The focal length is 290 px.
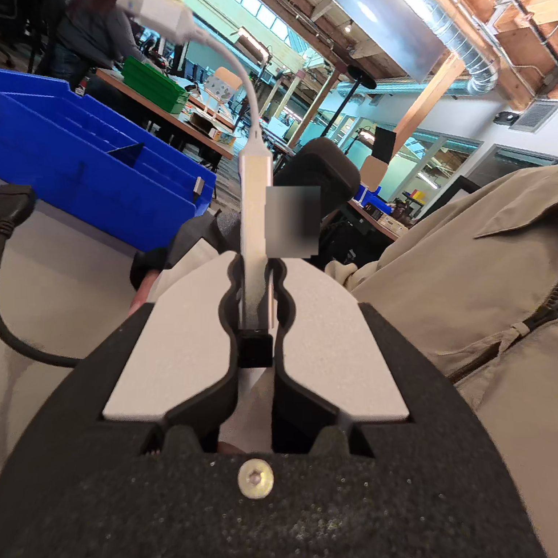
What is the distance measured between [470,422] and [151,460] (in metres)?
0.064

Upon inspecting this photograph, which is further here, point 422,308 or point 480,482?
point 422,308

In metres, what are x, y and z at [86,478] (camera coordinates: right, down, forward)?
(-0.035, 0.036, 0.051)

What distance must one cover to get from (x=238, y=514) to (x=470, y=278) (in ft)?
1.027

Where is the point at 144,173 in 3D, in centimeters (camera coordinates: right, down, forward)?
(-25.1, -19.6, 52.2)

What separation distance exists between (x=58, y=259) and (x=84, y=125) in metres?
0.318

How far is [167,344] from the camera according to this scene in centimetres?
7.8

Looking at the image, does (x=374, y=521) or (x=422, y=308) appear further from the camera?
(x=422, y=308)

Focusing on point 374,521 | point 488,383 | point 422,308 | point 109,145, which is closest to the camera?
point 374,521

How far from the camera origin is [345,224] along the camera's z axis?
2.973 m

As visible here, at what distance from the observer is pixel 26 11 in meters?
2.889

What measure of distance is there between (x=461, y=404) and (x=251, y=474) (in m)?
0.048

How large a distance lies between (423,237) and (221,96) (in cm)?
243.3

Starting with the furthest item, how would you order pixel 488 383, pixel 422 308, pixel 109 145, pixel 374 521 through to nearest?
pixel 109 145 → pixel 422 308 → pixel 488 383 → pixel 374 521

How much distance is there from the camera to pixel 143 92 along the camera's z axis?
4.772 feet

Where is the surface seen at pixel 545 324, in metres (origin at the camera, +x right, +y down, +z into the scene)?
(0.199, 0.034, 0.235)

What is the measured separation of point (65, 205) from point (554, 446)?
1.703ft

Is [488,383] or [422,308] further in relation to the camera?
[422,308]

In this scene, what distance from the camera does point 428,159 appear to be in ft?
16.655

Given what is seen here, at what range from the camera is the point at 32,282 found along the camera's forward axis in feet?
0.850

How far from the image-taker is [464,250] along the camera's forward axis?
31.4 centimetres

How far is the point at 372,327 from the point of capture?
8.7 cm

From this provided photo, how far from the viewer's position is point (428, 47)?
3700 millimetres
